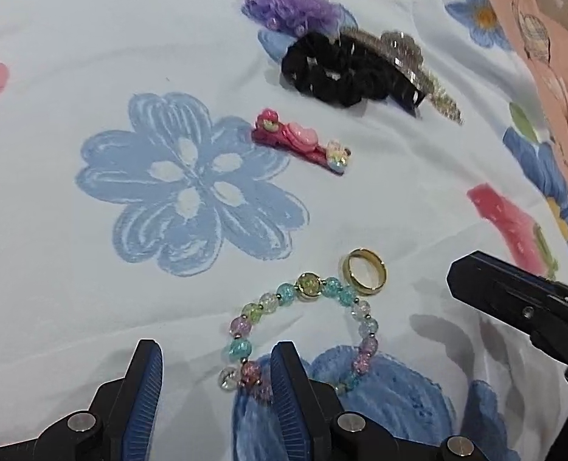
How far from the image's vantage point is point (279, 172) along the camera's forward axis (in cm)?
19.5

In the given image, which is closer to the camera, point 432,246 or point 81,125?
point 81,125

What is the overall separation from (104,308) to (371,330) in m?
0.112

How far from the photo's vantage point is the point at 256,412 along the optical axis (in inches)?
4.75

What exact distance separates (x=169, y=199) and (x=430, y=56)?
0.379 m

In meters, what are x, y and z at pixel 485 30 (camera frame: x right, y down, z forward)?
(0.326, -0.309, 0.461)

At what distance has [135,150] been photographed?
16.6cm

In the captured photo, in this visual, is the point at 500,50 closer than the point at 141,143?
No

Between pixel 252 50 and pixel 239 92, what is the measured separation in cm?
5.2

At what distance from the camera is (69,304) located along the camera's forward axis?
4.67 inches

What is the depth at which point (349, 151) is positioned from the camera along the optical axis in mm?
217

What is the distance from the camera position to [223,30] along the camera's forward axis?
0.810 ft

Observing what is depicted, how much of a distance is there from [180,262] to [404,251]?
0.119 meters

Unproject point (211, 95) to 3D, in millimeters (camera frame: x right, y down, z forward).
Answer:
(-39, -79, 204)

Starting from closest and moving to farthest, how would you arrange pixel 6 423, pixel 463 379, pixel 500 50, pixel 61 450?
pixel 61 450, pixel 6 423, pixel 463 379, pixel 500 50

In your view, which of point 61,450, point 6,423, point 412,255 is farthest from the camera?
point 412,255

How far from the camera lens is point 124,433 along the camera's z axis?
0.067m

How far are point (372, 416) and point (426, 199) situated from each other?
148 mm

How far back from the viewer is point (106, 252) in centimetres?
13.6

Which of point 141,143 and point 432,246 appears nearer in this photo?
point 141,143

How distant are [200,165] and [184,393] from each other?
0.108 m

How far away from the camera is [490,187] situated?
28.5cm

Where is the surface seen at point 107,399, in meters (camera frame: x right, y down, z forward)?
(-0.042, 0.042, 0.078)
